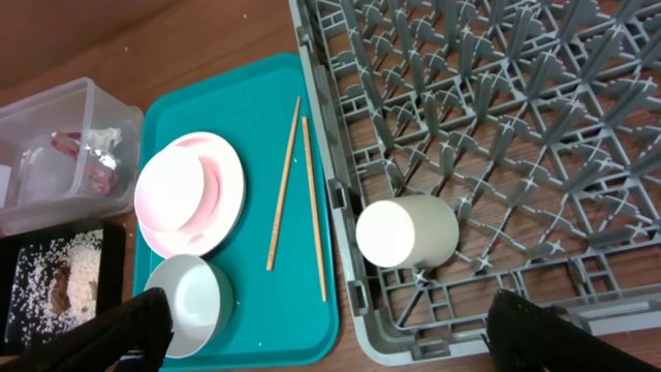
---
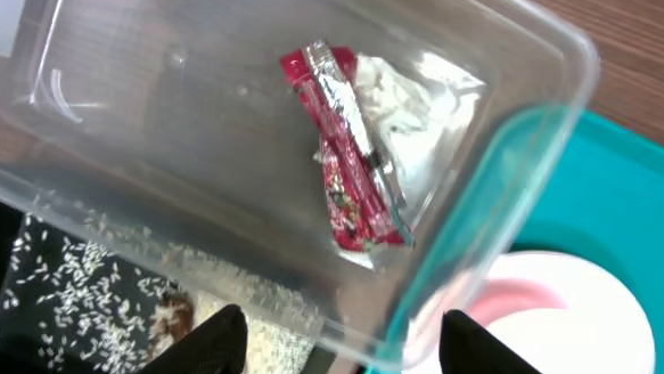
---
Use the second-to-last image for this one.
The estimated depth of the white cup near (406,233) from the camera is 27.1 centimetres.
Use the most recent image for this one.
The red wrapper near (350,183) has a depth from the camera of 22.8 centimetres.
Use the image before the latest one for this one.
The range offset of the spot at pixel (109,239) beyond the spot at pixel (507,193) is 14.5 centimetres.
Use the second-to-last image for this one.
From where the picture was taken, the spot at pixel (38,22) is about 62.6 centimetres away.
